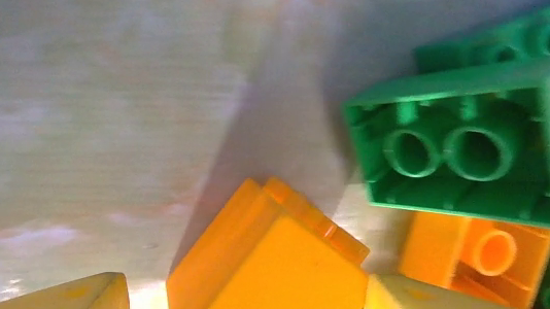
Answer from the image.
**Question:** If this image loads line by line from the top down, which of the smooth orange brick at (267, 307) or the upturned green brick at (452, 142) appears on screen first?
**Answer:** the upturned green brick

**Question:** If you spun the picture half a turn, which of the upturned green brick at (452, 142) or the smooth orange brick at (267, 307) would sit lower in the frame?
**Answer:** the upturned green brick

**Question:** If this picture were projected onto a screen, which side would the upturned green brick at (452, 142) be on for the audience in front: right or left?
**Answer:** right

**Question:** To set a cup at the far left of the pair in the image, next to which object should it go, the upturned green brick at (452, 142) or the smooth orange brick at (267, 307)?
**Answer:** the smooth orange brick

